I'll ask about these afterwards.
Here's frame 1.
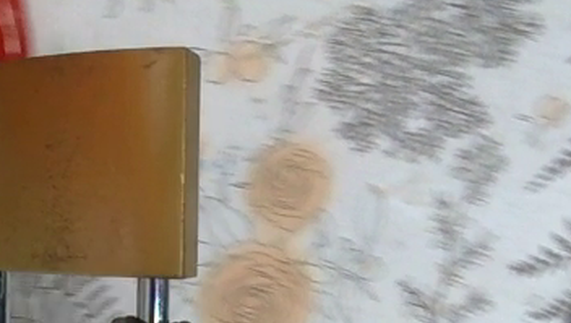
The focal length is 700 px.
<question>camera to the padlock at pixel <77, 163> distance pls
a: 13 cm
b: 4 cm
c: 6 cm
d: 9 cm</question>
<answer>a</answer>
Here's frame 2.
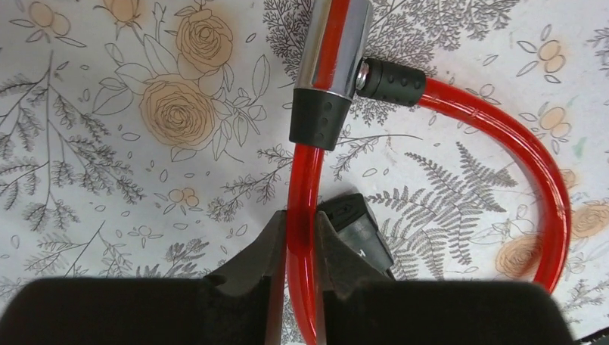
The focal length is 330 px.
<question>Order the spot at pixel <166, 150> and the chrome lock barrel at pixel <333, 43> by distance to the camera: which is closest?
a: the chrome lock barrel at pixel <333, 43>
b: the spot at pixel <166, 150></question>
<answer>a</answer>
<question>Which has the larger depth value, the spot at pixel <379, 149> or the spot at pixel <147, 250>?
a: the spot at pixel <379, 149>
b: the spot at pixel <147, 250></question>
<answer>b</answer>
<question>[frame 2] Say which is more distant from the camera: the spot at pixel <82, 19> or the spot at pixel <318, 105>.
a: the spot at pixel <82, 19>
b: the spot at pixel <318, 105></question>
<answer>a</answer>
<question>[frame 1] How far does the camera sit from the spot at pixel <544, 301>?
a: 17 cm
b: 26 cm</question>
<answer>b</answer>
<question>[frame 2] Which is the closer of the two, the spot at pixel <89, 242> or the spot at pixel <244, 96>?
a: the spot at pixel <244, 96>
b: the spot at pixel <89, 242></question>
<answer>a</answer>
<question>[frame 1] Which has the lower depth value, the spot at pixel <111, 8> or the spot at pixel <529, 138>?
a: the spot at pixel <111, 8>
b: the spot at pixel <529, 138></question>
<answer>a</answer>
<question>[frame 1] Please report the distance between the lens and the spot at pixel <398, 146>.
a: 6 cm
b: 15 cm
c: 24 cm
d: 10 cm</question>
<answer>c</answer>
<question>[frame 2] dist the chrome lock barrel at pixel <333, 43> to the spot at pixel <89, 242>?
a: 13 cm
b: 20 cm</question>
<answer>b</answer>
